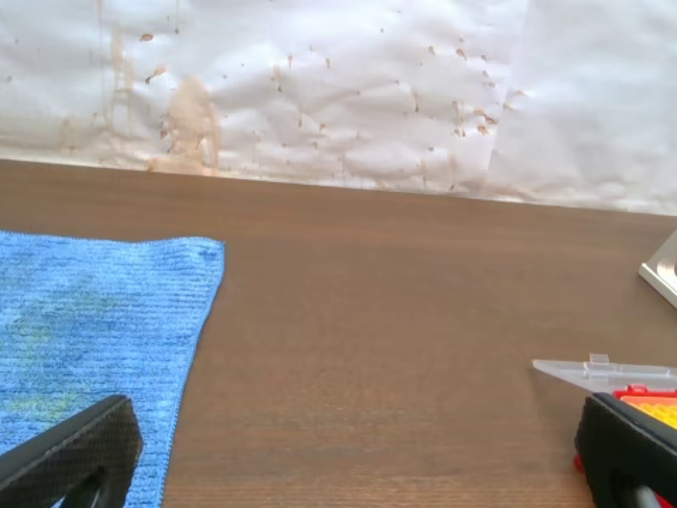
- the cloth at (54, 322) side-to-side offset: left 0.23 meters
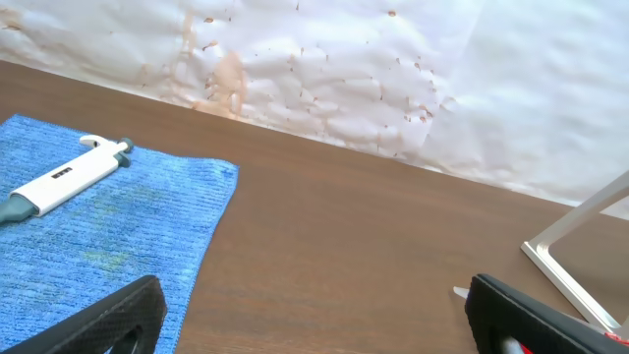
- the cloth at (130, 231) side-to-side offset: left 0.18 meters
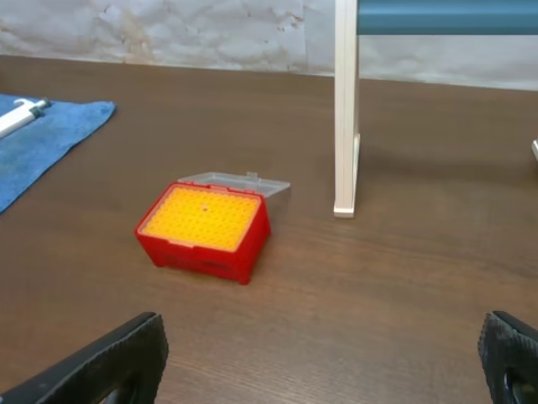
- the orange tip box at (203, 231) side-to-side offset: left 0.13 meters
